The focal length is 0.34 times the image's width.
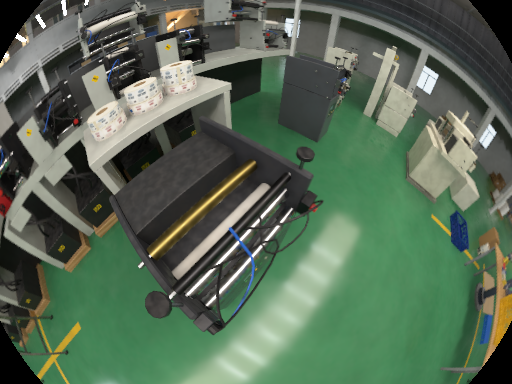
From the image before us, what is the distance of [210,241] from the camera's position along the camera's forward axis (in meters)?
0.665

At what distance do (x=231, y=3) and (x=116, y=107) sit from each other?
188.1cm

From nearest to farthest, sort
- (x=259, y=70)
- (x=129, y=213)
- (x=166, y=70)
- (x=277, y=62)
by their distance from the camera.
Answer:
(x=129, y=213) → (x=166, y=70) → (x=259, y=70) → (x=277, y=62)

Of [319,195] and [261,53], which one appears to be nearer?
[319,195]

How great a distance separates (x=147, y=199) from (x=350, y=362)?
1925mm

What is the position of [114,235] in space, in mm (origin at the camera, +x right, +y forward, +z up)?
(-1525, 1381, -469)

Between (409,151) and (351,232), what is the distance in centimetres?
242.1

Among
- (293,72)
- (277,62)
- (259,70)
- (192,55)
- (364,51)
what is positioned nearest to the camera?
(192,55)

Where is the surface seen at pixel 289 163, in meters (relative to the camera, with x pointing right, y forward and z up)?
(0.135, 0.680, 0.115)

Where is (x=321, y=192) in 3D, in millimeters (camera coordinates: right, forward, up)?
(720, 1807, -5)

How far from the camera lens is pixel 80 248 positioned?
3.700 feet

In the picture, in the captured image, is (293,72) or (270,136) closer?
(293,72)

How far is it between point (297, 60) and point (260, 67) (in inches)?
61.87

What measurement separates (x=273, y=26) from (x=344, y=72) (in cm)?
164.4

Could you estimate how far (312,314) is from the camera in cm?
110.0

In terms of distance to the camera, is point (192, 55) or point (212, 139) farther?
point (192, 55)

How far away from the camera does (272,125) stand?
8.239 ft

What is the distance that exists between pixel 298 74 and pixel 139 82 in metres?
1.792

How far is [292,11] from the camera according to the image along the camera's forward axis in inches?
241.53

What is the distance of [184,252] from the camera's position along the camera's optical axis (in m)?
0.712

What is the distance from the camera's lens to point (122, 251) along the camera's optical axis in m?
1.299

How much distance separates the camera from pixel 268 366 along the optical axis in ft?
2.750

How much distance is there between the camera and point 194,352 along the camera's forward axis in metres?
0.872
